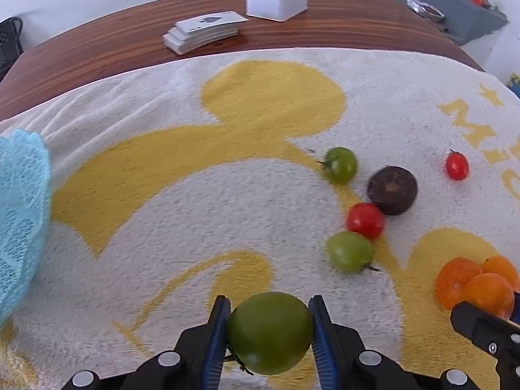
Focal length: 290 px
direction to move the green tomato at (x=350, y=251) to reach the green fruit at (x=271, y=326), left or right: left
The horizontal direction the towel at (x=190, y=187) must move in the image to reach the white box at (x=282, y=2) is right.
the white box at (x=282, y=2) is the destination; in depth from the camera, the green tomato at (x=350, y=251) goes farther
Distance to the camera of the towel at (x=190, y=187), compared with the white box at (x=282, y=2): closer.
